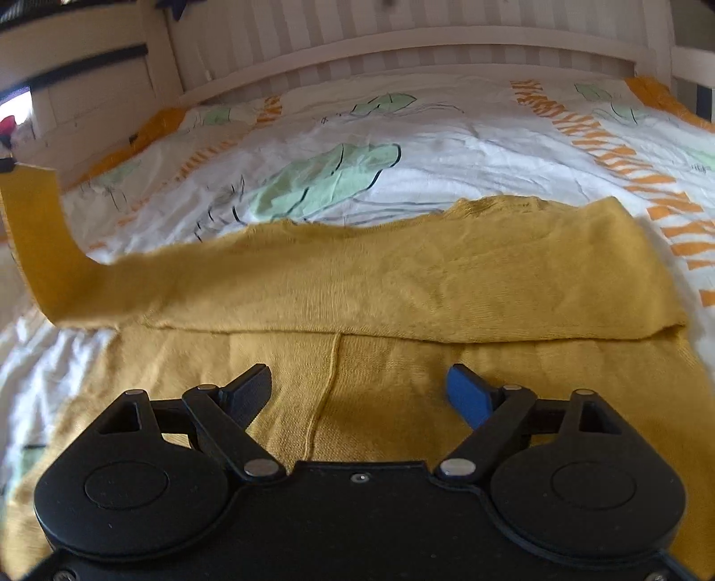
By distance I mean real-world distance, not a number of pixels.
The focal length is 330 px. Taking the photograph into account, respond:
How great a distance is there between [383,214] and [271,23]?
1180 millimetres

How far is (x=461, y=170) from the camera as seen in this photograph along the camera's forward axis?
344 mm

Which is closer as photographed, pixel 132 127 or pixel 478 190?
pixel 478 190

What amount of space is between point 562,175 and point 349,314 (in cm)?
28.6

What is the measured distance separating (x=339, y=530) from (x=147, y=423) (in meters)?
0.06

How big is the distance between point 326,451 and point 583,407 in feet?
0.33

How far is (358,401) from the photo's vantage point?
0.15 m

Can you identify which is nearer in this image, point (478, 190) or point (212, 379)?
point (212, 379)

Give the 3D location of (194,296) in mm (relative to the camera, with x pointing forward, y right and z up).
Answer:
(250, -137, -4)

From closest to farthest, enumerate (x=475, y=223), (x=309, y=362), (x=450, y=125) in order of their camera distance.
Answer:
(x=309, y=362)
(x=475, y=223)
(x=450, y=125)

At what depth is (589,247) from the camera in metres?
0.19

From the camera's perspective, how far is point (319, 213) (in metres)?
0.35

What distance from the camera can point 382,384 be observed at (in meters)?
0.15

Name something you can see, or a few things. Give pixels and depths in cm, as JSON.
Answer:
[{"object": "mustard garment", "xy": [402, 277], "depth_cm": 20.5}]

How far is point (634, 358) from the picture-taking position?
0.405ft

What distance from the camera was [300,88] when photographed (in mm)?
1029

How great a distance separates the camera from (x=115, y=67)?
31.06 inches

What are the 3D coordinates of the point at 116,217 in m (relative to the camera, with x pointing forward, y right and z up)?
(0.582, -0.543, 0.163)
